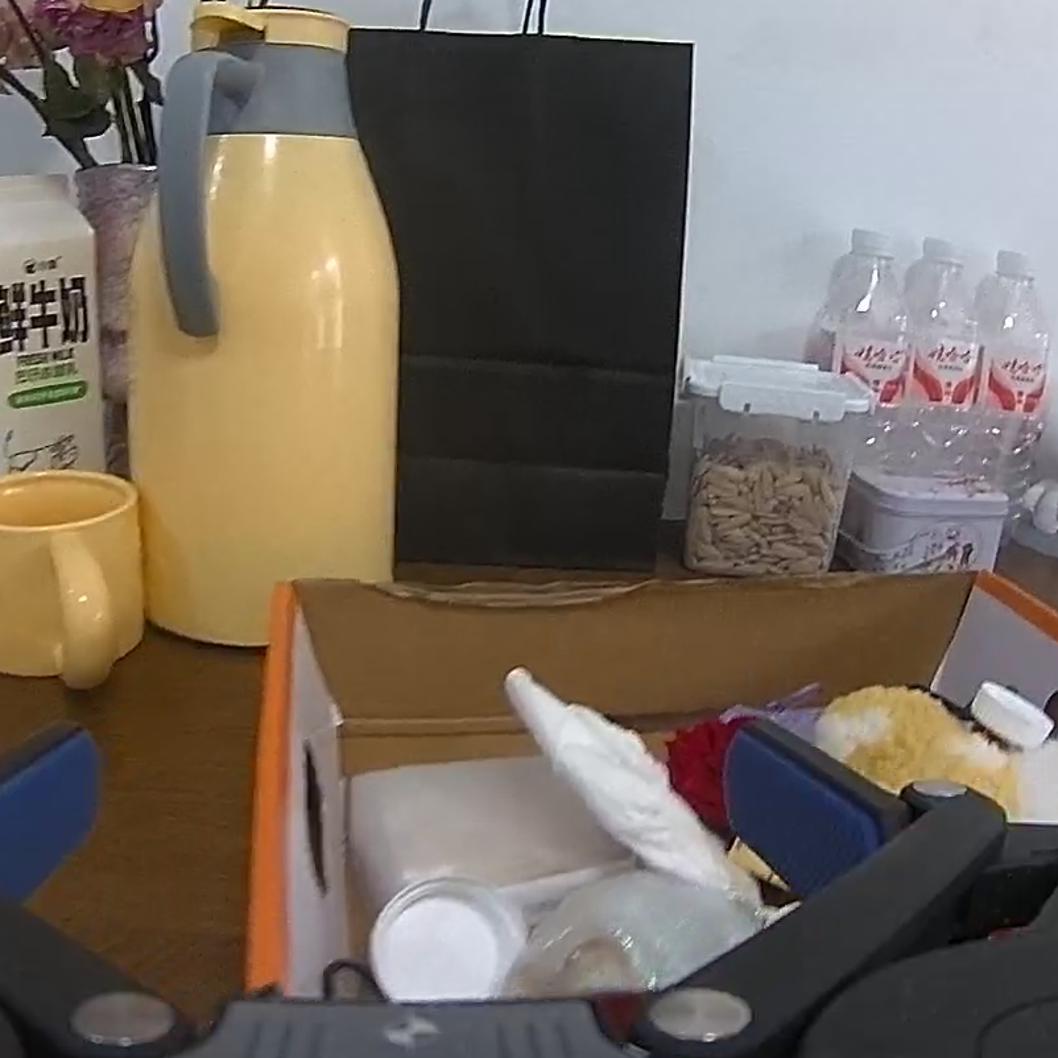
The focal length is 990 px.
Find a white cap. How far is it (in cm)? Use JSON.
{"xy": [1003, 711], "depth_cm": 27.0}
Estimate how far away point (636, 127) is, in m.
0.54
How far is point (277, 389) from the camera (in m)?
0.45
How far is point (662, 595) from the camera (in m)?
0.40
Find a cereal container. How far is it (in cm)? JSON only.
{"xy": [776, 432], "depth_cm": 56.7}
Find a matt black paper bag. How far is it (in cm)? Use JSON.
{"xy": [527, 164], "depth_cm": 55.9}
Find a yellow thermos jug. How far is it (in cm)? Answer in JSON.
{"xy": [263, 288], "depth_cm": 43.7}
